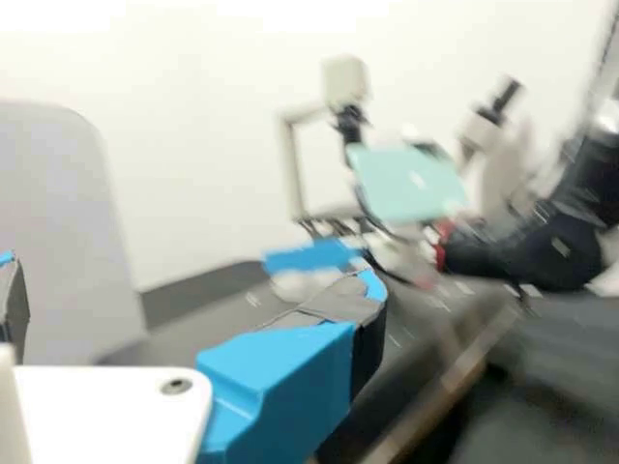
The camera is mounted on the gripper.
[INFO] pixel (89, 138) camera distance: 45 cm
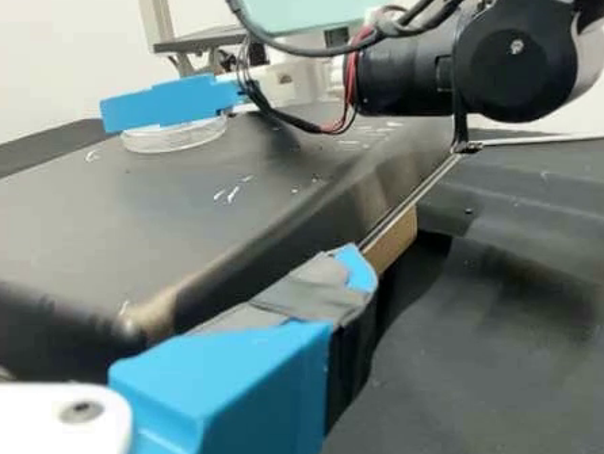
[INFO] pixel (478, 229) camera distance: 51 cm
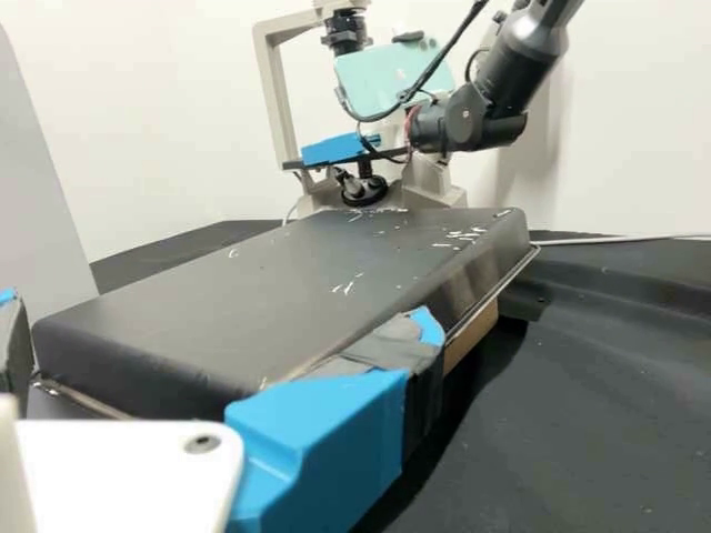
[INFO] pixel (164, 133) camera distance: 119 cm
